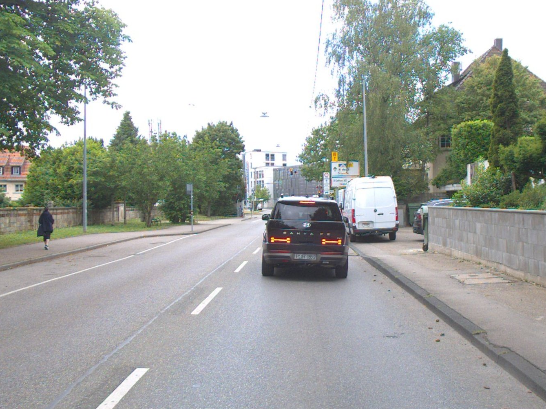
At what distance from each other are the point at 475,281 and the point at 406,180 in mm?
31331

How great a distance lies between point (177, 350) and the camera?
701 centimetres

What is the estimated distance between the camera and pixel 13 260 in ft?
68.0

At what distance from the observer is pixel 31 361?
6.73 meters

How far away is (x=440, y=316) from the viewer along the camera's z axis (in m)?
9.35

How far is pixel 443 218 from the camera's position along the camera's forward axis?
729 inches

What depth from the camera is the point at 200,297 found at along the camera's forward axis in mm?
10902

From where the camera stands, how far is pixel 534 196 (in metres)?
15.0

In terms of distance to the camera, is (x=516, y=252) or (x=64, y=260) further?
(x=64, y=260)

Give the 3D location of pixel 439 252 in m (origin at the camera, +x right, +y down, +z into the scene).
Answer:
(4.82, 1.33, 18.76)

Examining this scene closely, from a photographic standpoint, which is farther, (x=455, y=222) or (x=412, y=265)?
(x=455, y=222)

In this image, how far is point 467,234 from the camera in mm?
16018

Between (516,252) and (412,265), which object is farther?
(412,265)

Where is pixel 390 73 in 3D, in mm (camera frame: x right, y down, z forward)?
(7556, -8060, 42085)

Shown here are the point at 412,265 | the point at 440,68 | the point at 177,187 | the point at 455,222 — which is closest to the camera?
the point at 412,265

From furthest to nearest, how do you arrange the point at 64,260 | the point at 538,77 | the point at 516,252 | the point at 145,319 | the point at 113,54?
the point at 538,77 → the point at 113,54 → the point at 64,260 → the point at 516,252 → the point at 145,319

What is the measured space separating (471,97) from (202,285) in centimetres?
3532

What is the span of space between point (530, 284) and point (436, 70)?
3362cm

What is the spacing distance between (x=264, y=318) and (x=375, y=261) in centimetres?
926

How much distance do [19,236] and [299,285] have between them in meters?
22.9

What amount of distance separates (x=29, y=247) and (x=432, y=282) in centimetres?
1938

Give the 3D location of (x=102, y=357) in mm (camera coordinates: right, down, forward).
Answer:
(-1703, 1464, 6708)

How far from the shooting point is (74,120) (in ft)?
84.8
